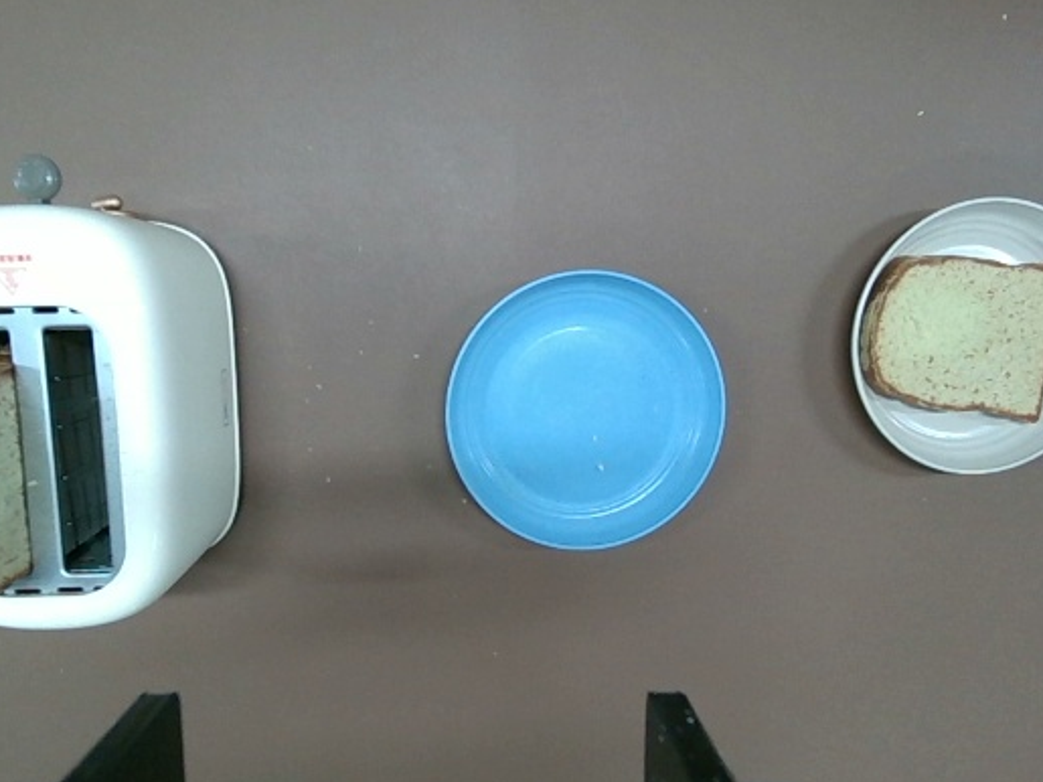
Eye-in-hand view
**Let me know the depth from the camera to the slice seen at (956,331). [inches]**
22.0 in

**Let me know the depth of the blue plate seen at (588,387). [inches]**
22.3 in

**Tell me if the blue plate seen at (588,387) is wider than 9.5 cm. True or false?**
true

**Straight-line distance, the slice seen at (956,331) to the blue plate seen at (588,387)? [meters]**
0.267 m

